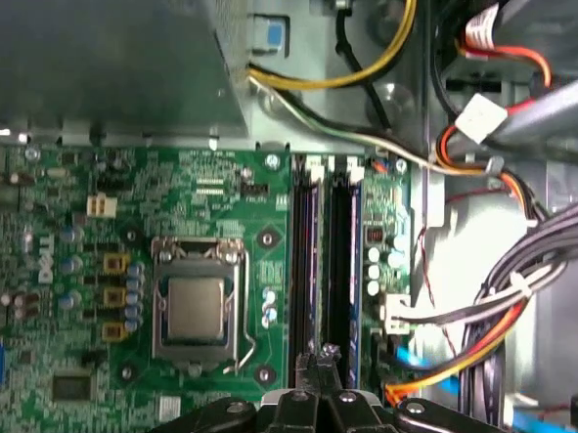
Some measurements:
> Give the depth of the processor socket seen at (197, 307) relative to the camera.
Around 20.8 cm.
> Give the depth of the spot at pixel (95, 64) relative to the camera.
Around 12.7 cm.
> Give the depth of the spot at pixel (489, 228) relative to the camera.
Around 23.5 cm.
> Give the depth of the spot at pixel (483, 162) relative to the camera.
Around 20.0 cm.
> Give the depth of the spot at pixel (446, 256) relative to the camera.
Around 23.3 cm.
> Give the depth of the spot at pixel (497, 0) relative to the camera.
Around 15.9 cm.
